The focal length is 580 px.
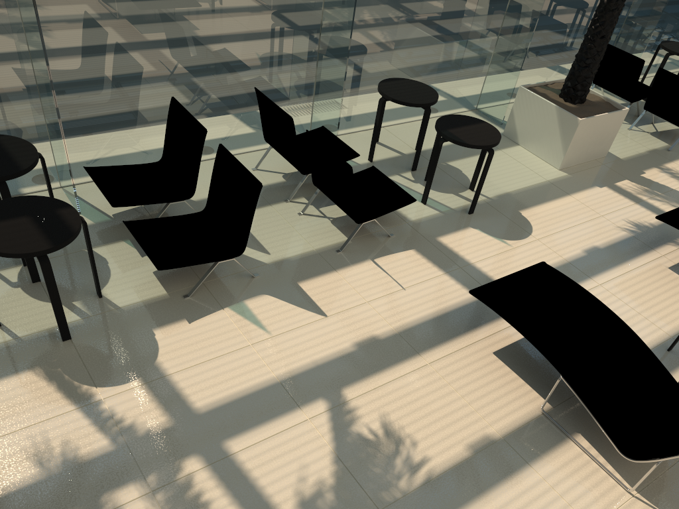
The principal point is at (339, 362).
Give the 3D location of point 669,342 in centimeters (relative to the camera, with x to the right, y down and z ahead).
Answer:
(296, -18, 518)

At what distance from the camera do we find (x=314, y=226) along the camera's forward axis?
5669 millimetres

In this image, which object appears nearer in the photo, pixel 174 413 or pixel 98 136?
pixel 174 413

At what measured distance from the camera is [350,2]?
5517 millimetres

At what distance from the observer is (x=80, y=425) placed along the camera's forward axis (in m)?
3.74

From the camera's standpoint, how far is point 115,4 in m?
4.79

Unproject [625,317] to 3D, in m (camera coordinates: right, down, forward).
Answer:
(2.65, -0.42, 5.35)

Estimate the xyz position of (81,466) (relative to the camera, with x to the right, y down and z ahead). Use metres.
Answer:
(-1.58, 0.64, 3.54)

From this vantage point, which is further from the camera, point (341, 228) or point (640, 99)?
point (640, 99)

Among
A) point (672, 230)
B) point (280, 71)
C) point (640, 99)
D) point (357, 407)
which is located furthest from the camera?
point (640, 99)

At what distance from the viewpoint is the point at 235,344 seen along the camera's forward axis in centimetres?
443

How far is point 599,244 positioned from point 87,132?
5.24m

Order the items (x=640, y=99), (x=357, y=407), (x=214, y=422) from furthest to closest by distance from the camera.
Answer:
1. (x=640, y=99)
2. (x=357, y=407)
3. (x=214, y=422)

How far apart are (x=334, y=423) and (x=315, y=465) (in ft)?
1.23

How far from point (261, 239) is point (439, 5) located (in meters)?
3.75

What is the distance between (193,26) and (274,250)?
7.08 feet

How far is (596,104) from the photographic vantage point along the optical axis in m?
7.27

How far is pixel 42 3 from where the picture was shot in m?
4.50

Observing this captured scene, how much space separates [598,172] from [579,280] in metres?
2.55

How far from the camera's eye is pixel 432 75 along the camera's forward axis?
289 inches

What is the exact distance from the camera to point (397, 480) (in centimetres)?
379

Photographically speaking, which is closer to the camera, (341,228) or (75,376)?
(75,376)

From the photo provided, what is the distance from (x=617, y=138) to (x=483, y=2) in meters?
2.77
